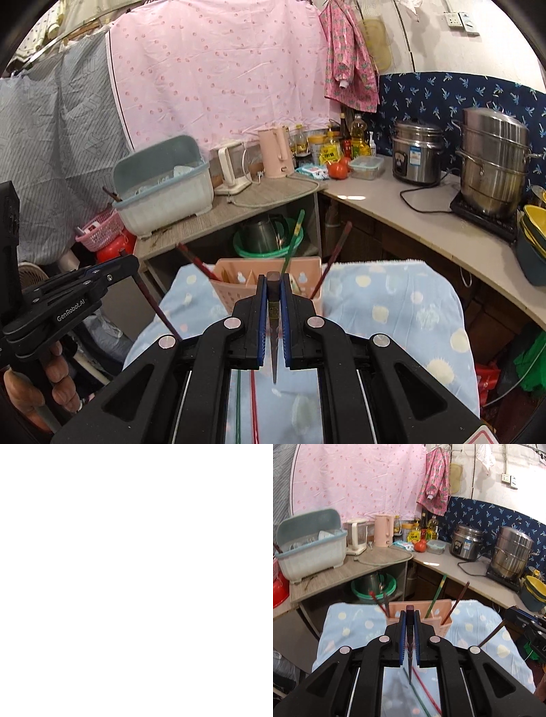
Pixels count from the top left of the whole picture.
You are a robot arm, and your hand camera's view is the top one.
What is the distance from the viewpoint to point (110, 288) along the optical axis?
2.117 feet

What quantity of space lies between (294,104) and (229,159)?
0.533 m

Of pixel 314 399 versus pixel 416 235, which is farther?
pixel 416 235

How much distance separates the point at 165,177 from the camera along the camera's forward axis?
0.829 meters

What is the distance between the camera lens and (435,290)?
1.111ft

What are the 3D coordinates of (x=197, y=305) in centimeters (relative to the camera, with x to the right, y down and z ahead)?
(-18.9, 18.5, 47.3)

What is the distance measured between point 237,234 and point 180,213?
1.223 feet

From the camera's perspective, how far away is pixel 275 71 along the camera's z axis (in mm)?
895

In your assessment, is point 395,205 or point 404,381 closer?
point 404,381

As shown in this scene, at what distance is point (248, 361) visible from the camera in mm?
62

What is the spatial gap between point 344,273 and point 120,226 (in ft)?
2.949

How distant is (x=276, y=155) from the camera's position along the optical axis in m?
0.940

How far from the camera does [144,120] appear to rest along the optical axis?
73.0 cm

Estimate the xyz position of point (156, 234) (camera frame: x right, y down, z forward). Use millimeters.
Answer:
(-458, 18, 735)

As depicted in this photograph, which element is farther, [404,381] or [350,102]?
[350,102]

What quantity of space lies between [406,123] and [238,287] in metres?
0.876

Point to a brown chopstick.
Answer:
(274,338)

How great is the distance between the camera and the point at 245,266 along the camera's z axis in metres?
0.382
